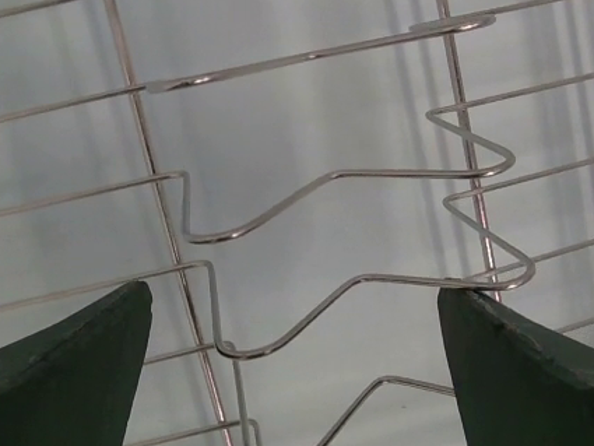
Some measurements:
The actual distance between point (227, 203) and point (88, 85) is close to 6 cm.
Seen from the camera, point (164, 231) lies at a depth of 20 cm.
The scene depth at point (549, 81) is 21 cm.
Relative to the camera, point (227, 203) sits at a depth of 20 cm.
Seen from the camera, point (104, 200) lies at a depth of 19 cm.
Point (51, 92) lies at roughly 19 cm from the camera.
Point (88, 85) is at a depth of 19 cm.
A straight line from point (549, 81) to point (51, 92) would be 19 cm long.
